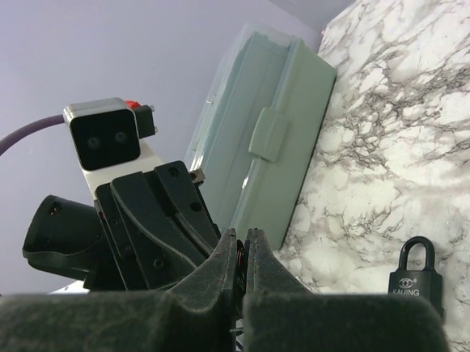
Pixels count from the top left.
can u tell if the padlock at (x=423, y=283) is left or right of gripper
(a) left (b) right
b
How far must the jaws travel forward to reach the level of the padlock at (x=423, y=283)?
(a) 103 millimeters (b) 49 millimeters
b
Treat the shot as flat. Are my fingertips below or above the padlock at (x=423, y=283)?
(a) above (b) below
a
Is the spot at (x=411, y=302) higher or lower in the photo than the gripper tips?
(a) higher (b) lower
b
